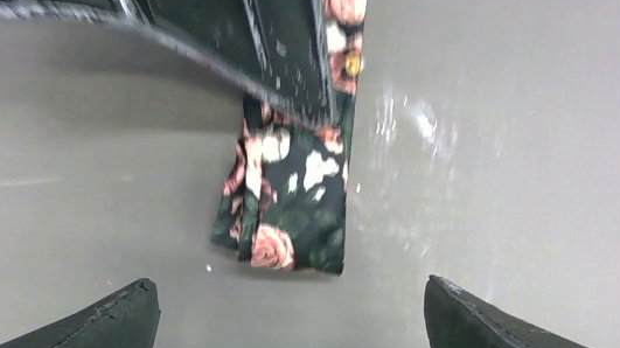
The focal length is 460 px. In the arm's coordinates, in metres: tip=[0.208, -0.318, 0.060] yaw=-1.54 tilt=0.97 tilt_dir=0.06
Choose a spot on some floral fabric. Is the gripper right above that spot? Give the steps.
Floral fabric: pixel (281, 211)
Where the gripper would land: (295, 286)
Offset right in the picture ≈ -0.004 m
Offset up in the picture ≈ 0.029 m
Picture right, in the arm's axes = (cos(yaw), sin(yaw)) = (cos(-1.54), sin(-1.54)) = (0.031, -1.000)
Picture up, in the arm's axes = (-sin(yaw), cos(yaw)) = (1.000, 0.031)
Move = offset right × picture right + offset up × picture up = -0.004 × (0.031, -1.000) + 0.029 × (1.000, 0.031) = (0.029, 0.005) m
Goal = tip + move = (0.208, -0.318) + (0.029, 0.005) = (0.237, -0.313) m
Length of the move = √(0.029² + 0.005²) = 0.029 m
Lined up (within 0.02 m)? 0.029 ≥ 0.02, so no
